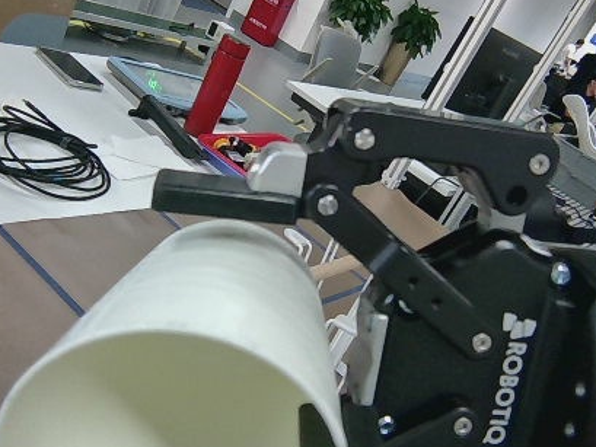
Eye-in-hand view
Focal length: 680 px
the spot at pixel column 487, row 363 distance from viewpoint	193 mm
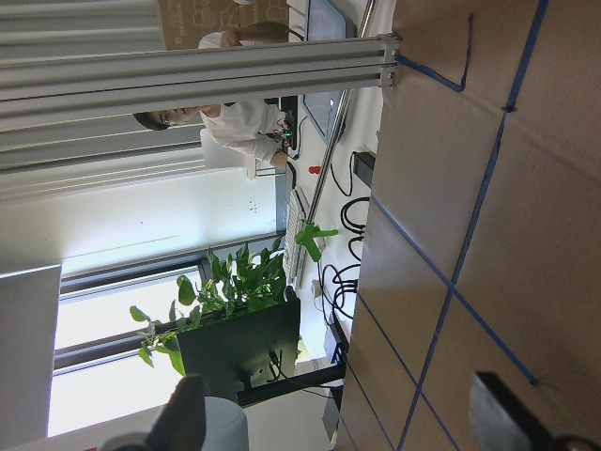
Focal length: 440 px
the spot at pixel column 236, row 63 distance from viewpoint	526 mm
